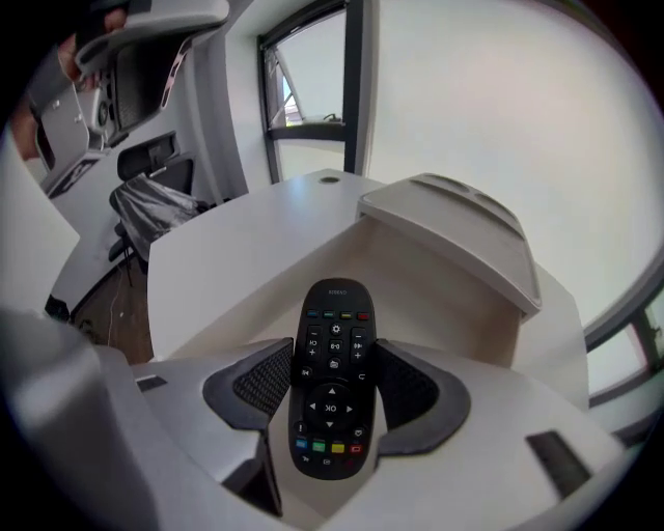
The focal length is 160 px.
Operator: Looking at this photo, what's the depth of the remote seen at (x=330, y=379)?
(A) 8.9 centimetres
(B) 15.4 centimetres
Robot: A
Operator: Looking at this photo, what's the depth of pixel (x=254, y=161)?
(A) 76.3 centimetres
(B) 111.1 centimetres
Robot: B
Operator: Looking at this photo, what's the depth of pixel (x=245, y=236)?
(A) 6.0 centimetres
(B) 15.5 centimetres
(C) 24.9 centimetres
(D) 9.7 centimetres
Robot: C
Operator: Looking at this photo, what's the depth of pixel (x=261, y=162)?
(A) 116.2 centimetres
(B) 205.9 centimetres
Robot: A
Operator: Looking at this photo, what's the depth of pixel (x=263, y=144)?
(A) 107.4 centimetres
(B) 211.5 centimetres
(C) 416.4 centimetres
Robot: A
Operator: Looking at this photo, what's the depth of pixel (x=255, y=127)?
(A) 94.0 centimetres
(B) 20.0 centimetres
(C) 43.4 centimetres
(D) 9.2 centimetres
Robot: A
